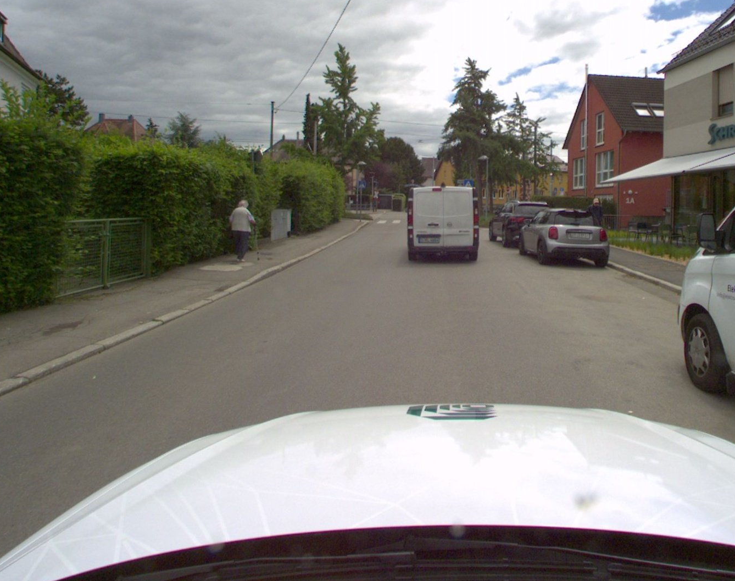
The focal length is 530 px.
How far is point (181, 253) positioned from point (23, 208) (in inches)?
191

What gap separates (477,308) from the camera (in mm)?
7545

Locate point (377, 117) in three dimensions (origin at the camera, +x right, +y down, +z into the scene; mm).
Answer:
(947, -14390, 43702)

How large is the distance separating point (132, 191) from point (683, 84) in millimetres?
19084

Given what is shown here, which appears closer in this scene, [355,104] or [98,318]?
[98,318]

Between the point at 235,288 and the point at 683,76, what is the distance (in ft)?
60.2

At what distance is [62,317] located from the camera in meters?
7.85

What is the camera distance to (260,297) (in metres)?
9.42

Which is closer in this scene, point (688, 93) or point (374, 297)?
point (374, 297)

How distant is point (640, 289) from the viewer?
925 centimetres

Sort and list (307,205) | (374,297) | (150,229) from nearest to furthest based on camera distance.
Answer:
(374,297), (150,229), (307,205)

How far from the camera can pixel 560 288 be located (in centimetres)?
912

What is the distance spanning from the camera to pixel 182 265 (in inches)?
489

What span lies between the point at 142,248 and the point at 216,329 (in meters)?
5.01

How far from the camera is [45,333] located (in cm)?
699

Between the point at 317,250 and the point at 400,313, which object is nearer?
the point at 400,313

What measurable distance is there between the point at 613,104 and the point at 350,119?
68.0ft

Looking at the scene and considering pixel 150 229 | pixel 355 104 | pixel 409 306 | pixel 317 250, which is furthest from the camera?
pixel 355 104

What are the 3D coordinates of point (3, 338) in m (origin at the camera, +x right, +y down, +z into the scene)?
(-3.97, 0.46, 6.76)

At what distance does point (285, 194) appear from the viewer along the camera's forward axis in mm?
23000

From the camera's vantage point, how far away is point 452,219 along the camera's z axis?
12895mm

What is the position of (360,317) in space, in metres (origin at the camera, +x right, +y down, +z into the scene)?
(-0.04, 0.33, 7.36)

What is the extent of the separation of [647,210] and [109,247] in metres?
28.2
